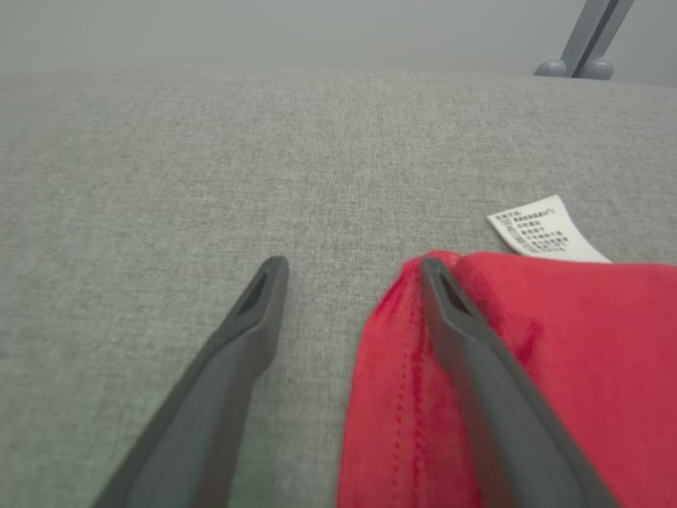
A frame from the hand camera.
Find the distance between the red cloth at pixel [625, 369] and the camera. Answer in mm.
Answer:
79 millimetres
Find the distance between point [572, 470] and the camera. Answer in mm.
Answer:
50 millimetres
Find the distance between point [61, 391] and the camera. Answer in mm.
Answer:
94 millimetres
Find the distance between point [660, 274] and the camera. Answer in mm.
Answer:
93 millimetres
Find the distance between point [555, 223] and the camera. Answer in mm.
Answer:
116 millimetres
Find the distance between point [301, 451] and the camera. Answer in mm.
Answer:
82 millimetres
Depth to point [559, 335], please. Answer in mm.
Answer:
84 millimetres
Judging from the image, how far is the red cloth at pixel [625, 369] from point [555, 223] (mm)?
Answer:
53 millimetres
